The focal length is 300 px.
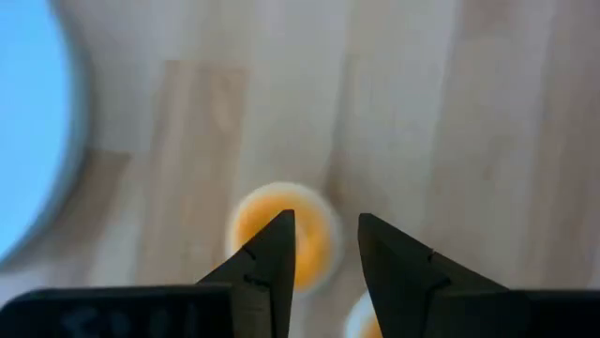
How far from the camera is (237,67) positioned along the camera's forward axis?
143mm

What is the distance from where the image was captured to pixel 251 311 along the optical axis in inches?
1.55

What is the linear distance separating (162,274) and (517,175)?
0.573ft

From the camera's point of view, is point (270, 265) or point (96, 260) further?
point (96, 260)

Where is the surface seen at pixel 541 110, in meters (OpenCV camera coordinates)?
(0.108, -0.028, 0.135)

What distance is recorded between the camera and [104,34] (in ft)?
0.482

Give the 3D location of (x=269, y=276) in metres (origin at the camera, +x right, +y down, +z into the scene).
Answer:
(-0.007, 0.021, 0.062)

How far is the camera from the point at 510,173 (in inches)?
5.39

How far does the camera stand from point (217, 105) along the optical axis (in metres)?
0.145

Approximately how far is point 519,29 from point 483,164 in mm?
63

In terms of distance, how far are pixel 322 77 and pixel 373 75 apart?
24 mm

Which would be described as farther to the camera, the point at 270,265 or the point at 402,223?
the point at 402,223

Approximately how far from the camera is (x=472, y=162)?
0.453 feet

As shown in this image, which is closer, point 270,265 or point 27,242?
point 270,265

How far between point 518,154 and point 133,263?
190 mm

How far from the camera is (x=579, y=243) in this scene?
13.6 centimetres

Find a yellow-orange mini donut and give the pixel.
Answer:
(258, 221)

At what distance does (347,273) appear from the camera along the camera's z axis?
143mm
